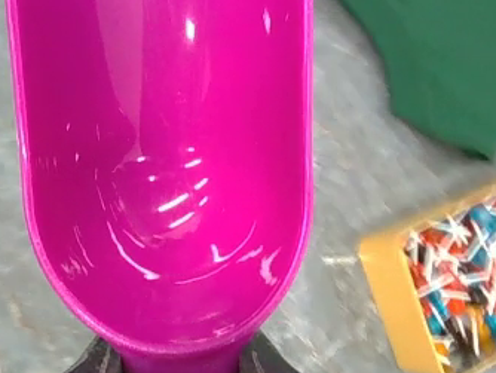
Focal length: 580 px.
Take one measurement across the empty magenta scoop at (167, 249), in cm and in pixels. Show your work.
Real size ~ 5.3 cm
Edge pixels: (34, 249), (303, 249)
Size in pixels = 303 - 34 = 269 px
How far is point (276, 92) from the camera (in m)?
0.120
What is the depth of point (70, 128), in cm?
11.6
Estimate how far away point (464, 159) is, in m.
0.479
